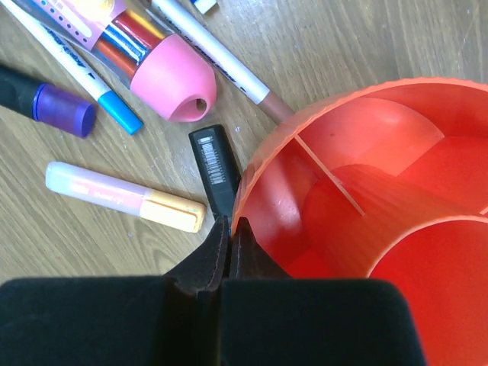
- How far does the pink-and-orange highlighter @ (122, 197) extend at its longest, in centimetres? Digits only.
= 11.8
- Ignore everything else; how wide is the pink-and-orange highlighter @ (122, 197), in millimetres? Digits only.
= 22
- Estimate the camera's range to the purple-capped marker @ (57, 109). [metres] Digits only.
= 0.192
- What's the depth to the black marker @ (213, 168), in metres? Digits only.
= 0.204
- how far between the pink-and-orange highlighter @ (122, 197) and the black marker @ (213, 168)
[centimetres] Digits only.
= 7.1
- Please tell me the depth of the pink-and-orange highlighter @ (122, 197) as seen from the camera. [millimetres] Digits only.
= 216
